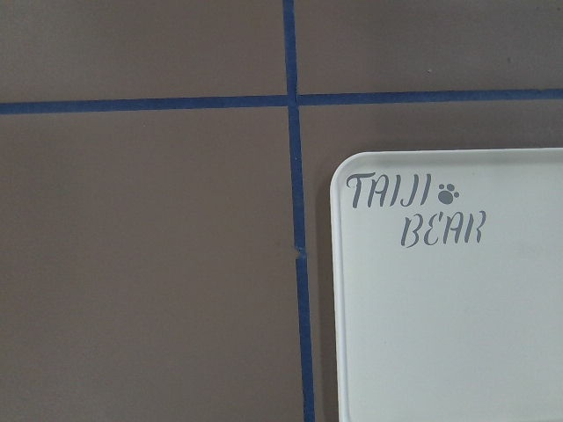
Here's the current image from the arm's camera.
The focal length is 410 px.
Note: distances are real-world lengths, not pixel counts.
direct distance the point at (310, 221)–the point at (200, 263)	10.4 centimeters
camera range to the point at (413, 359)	36.8 centimeters
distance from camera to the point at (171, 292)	35.6 centimeters
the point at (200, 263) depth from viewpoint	35.8 centimeters
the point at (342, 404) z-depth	35.8 centimeters
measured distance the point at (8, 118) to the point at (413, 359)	41.1 centimeters
